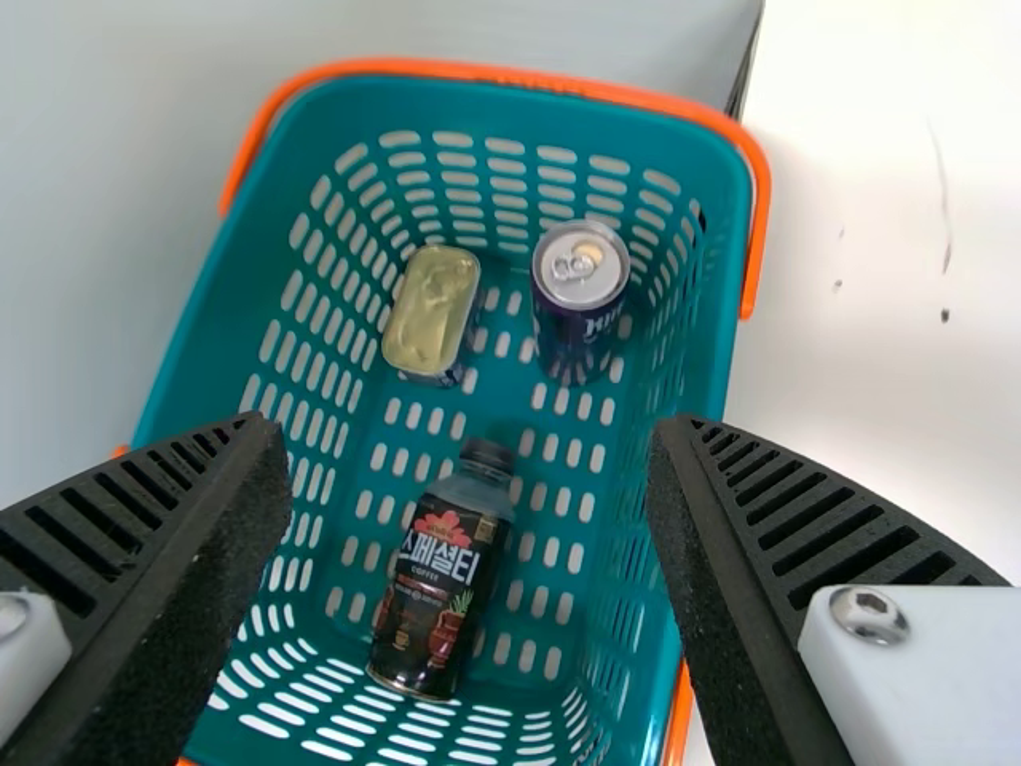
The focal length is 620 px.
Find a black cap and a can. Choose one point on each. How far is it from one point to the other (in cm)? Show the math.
Black cap: at (495, 455), depth ≈ 42.0 cm
Can: at (579, 259), depth ≈ 35.1 cm
Gap across the image ≈ 12.9 cm
Depth gap = 42.0 - 35.1 = 6.9 cm
Total distance = √(gap across the image² + depth gap²) = √(12.9² + 6.9²) = 14.6 cm
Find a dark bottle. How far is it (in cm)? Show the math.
Location: (437, 594)
Edges: (404, 690), (490, 443)
Apparent size = √((490 - 404)² + (690 - 443)²) = 262 px
True size ≈ 16.0 cm
Depth = focal length × true size / apparent size = 620 × 16.0 / 262 = 37.9 cm
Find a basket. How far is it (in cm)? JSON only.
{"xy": [388, 158], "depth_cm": 41.3}
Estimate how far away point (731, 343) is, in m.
0.276
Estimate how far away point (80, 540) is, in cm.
8.0
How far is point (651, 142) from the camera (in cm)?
35.5
